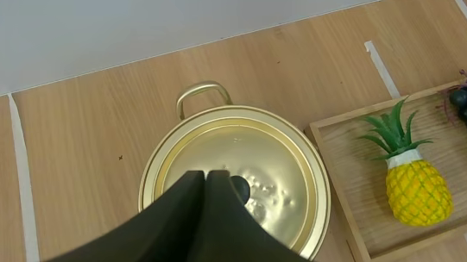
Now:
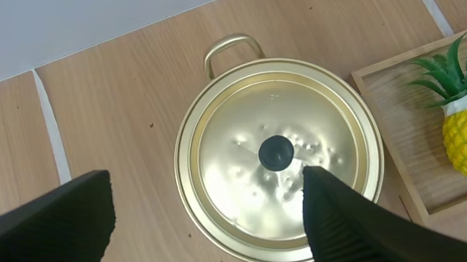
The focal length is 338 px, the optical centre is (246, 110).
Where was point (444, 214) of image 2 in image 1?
[384, 259]
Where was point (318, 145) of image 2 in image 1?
[273, 187]
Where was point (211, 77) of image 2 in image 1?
[182, 117]
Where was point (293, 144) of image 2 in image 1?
[251, 185]
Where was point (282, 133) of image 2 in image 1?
[242, 174]
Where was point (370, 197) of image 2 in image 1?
[315, 239]
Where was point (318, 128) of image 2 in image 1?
[274, 172]
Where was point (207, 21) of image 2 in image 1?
[183, 65]
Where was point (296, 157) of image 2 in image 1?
[252, 197]
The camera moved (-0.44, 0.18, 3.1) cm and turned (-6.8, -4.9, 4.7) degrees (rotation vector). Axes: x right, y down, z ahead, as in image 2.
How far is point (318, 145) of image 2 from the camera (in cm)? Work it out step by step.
Same point in image 1: (273, 187)
Lens distortion: small
With the camera's turn undone = (273, 187) rotated by (6.8, 4.9, -4.7) degrees = (306, 143)
Disparity in x = 306 − 318 = -12 px
Pixels from centre = 306 − 246 = 60 px
Depth = (focal length × move right − pixels from centre × move ahead) ÷ disparity = (338 × (-0.44) − 60 × 3.1) ÷ (-12) = (-148.72 − 186) ÷ (-12) = -334.72 ÷ (-12) = 27.9 cm
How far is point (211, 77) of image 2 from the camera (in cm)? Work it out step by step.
Same point in image 1: (182, 117)
Lens distortion: small
With the camera's turn undone = (182, 117) rotated by (6.8, 4.9, -4.7) degrees = (210, 81)
Disparity in y = 81 − 77 = 4 px, too small to triangulate
Estimated depth ≈ 30.0 cm
